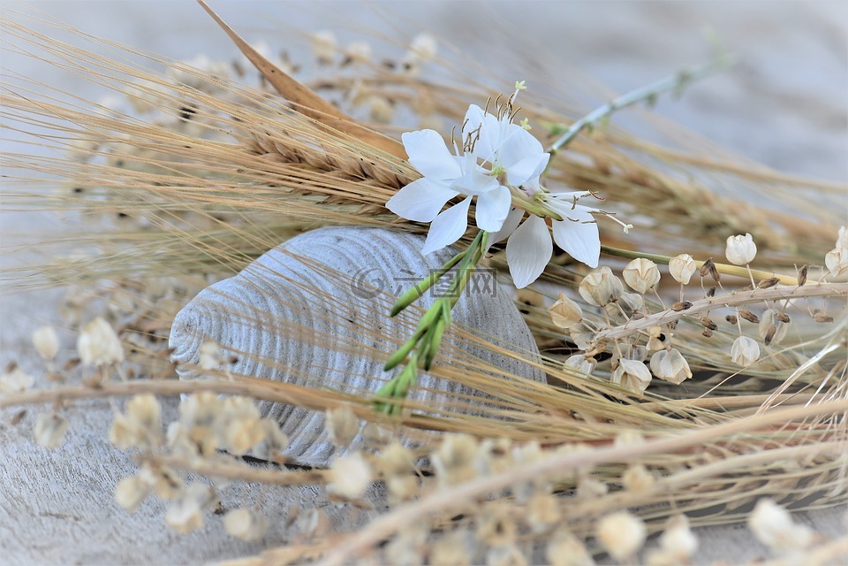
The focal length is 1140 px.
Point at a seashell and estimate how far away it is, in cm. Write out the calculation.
Position in the image: (343, 323)
Edge pixels: (173, 328), (523, 320)
Size in pixels = √((523 - 173)² + (328 - 320)²) = 350 px
Real size ≈ 7.4 cm
Depth = focal length · real size / size in pixels = 1140 · 7.4 / 350 = 24.1 cm
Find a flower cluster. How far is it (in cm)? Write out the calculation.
Position in the image: (495, 193)
Edge pixels: (404, 140), (600, 253)
Size in pixels = √((600 - 404)² + (253 - 140)²) = 226 px
Real size ≈ 4.7 cm
Depth = focal length · real size / size in pixels = 1140 · 4.7 / 226 = 23.7 cm
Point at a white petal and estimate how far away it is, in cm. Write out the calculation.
Position in the image: (529, 251)
Edge pixels: (519, 288), (537, 217)
Size in pixels = √((537 - 519)² + (288 - 217)²) = 73 px
Real size ≈ 1.5 cm
Depth = focal length · real size / size in pixels = 1140 · 1.5 / 73 = 23.4 cm
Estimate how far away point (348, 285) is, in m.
0.241
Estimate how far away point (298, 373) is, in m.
0.238
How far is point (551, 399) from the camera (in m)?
0.223
